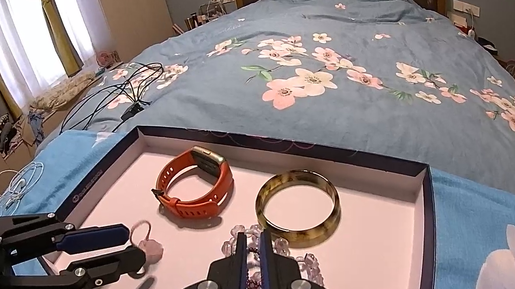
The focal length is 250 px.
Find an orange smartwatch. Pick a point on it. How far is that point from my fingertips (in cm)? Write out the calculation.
Where the fingertips would meet: pixel (253, 247), depth ≈ 12.9 cm
Orange smartwatch: pixel (199, 156), depth ≈ 21.7 cm
Ahead = object depth - fingertip depth = 21.7 - 12.9 = 8.8 cm
Right of the fingertips ≈ -4.7 cm
Down from the fingertips ≈ -5.6 cm
Total distance = √(ahead² + right² + down²) = √(8.8² + (-4.7)² + (-5.6)²) = 11.4 cm
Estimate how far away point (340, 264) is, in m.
0.146
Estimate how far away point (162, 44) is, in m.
1.107
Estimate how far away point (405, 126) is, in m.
0.331
